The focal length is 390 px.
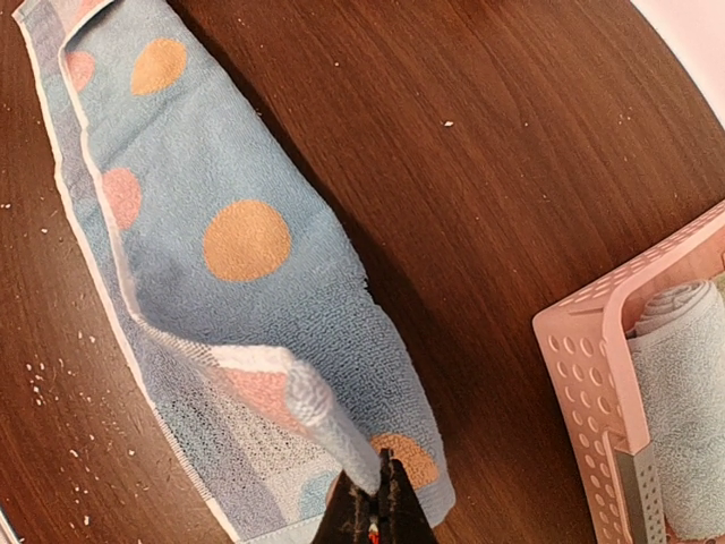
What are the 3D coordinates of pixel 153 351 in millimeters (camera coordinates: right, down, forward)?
(-112, 43, 175)

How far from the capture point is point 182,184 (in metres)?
0.185

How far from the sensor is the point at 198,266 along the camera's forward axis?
17.8 cm

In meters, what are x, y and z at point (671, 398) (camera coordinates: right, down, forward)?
(0.166, 0.070, 0.156)

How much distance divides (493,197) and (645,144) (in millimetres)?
149

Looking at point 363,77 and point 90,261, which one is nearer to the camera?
point 90,261

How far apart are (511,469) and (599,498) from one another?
2.26 inches

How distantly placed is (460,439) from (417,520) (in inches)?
5.42

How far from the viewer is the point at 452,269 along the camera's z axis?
0.660 feet

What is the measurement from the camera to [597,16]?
0.248 meters

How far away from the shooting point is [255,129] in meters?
0.190

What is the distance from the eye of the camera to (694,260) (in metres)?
0.202

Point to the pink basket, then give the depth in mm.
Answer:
(588, 363), 145 mm

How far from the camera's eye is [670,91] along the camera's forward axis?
242 mm

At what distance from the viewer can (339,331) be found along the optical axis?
163 millimetres

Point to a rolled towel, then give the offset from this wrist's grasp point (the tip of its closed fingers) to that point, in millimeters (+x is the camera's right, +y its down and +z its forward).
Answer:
(685, 397), offset (170, 14, 58)

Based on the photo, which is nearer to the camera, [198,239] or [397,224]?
[198,239]

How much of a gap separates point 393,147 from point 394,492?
0.591 ft
